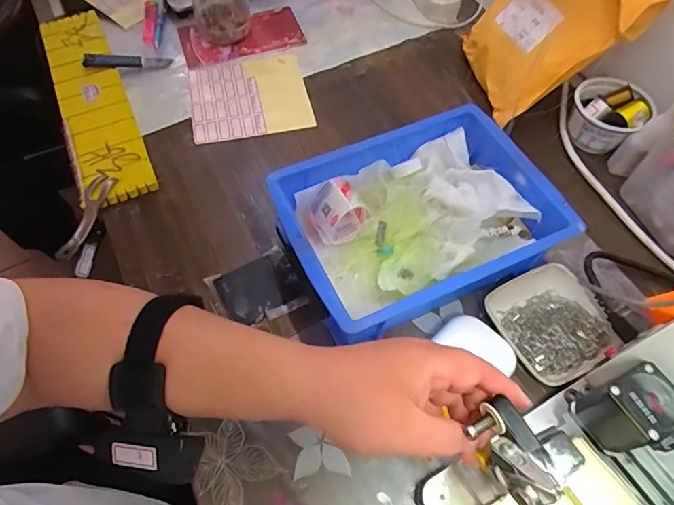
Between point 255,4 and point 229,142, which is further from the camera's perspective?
point 255,4

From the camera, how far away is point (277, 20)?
27.15 inches

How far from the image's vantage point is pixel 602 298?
1.348 feet

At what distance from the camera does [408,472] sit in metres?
0.385

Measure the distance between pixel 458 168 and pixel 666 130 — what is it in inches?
7.92

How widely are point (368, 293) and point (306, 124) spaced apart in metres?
0.251

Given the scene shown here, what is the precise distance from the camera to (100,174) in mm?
526

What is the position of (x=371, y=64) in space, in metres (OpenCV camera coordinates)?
(0.046, -0.259, 0.653)

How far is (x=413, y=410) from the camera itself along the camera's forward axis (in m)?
0.276

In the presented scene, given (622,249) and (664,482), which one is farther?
(622,249)

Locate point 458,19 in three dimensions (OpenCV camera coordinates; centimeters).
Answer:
(17.7, -34.3, 70.6)

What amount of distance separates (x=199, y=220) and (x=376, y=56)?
34.3cm

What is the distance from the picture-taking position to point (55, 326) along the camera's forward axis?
327mm

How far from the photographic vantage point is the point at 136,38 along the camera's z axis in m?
0.699

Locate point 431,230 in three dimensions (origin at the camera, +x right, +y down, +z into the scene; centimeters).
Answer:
(8.9, -2.1, 45.8)

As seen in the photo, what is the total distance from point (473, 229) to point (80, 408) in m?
0.414

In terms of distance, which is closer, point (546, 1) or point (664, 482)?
point (664, 482)

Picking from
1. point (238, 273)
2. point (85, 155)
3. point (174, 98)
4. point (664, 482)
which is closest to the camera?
point (664, 482)

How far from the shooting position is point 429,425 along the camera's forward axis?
27.7cm

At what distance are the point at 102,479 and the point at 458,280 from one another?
36.7 cm

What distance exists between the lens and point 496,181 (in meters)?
0.480

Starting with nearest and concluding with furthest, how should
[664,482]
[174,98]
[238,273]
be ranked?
[664,482]
[238,273]
[174,98]

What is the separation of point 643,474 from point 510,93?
422mm
